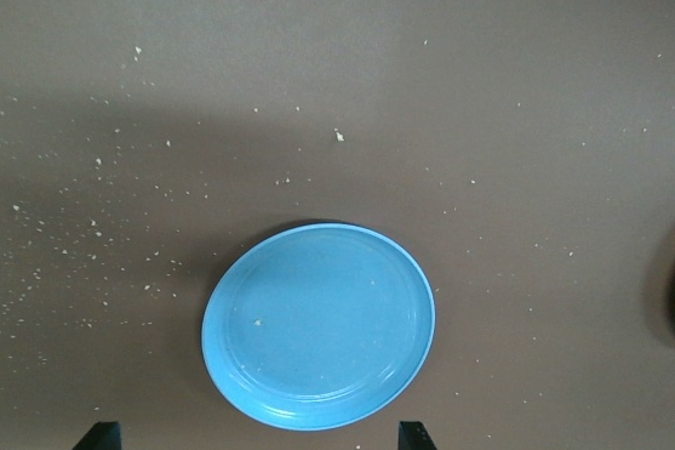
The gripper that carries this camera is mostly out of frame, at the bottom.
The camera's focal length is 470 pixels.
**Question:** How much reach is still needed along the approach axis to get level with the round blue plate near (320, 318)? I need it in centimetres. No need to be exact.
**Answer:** The round blue plate near (320, 318) is 24 centimetres ahead.

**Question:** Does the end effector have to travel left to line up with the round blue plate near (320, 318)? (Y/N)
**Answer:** N

